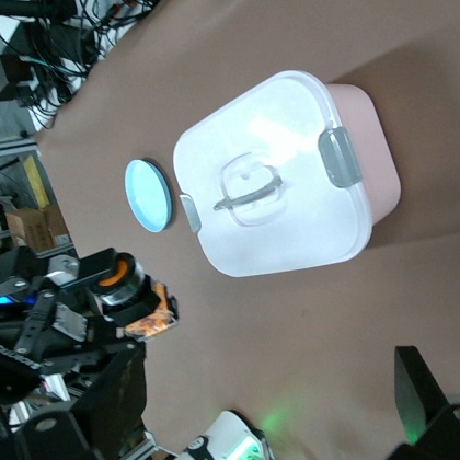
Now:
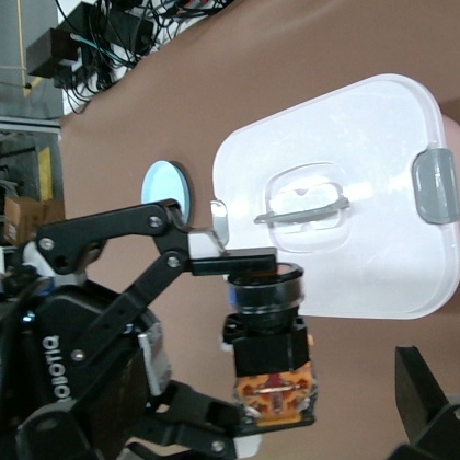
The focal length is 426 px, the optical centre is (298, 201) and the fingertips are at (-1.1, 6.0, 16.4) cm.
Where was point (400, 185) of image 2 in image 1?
[314, 161]
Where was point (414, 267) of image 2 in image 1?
[337, 222]
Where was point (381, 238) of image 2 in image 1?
[310, 204]
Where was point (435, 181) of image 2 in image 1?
[335, 154]
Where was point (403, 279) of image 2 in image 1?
[332, 233]
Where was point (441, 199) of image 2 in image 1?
[343, 168]
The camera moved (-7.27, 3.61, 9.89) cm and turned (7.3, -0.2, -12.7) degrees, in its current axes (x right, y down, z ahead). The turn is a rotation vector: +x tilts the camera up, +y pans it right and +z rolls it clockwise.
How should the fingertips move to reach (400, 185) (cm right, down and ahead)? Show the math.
Match in image 1: (314, 161)
Lens distortion: small
Corrected for the turn = (314, 161) rotated by (-7.3, 0.2, 12.7) degrees = (318, 220)
Shift in x = 318 − 400 = -82 px
Pixels from centre = 318 − 298 = 20 px
Depth = (focal length × move right − pixels from centre × move ahead) ÷ shift = (426 × (-7.27) − 20 × 9.89) ÷ (-82) = (-3097.02 − 197.8) ÷ (-82) = -3294.82 ÷ (-82) = 40.2 cm
Right of the camera = (x − centre x) × depth ÷ focal length = (400 − 298) × 40.2 ÷ 426 = 9.6 cm
Down from the camera = (y − centre y) × depth ÷ focal length = (185 − 201) × 40.2 ÷ 426 = -1.5 cm
Offset = (right, down, depth) − fingertips = (9.6, -1.5, 40.2) − (-1.1, 6.0, 16.4) = (10.7, -7.5, 23.8) cm
If I closed now, would that point be between the fingertips? no
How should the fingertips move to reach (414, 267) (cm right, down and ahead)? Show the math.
Match in image 1: (337, 222)
Lens distortion: small
Corrected for the turn = (337, 222) rotated by (-7.3, 0.2, 12.7) degrees = (327, 285)
Shift in x = 327 − 414 = -87 px
Pixels from centre = 327 − 298 = 29 px
Depth = (focal length × move right − pixels from centre × move ahead) ÷ shift = (426 × (-7.27) − 29 × 9.89) ÷ (-87) = (-3097.02 − 286.81) ÷ (-87) = -3383.83 ÷ (-87) = 38.9 cm
Right of the camera = (x − centre x) × depth ÷ focal length = (414 − 298) × 38.9 ÷ 426 = 10.6 cm
Down from the camera = (y − centre y) × depth ÷ focal length = (267 − 201) × 38.9 ÷ 426 = 6.0 cm
Offset = (right, down, depth) − fingertips = (10.6, 6.0, 38.9) − (-1.1, 6.0, 16.4) = (11.7, 0.0, 22.5) cm
If I closed now, would that point be between the fingertips? no
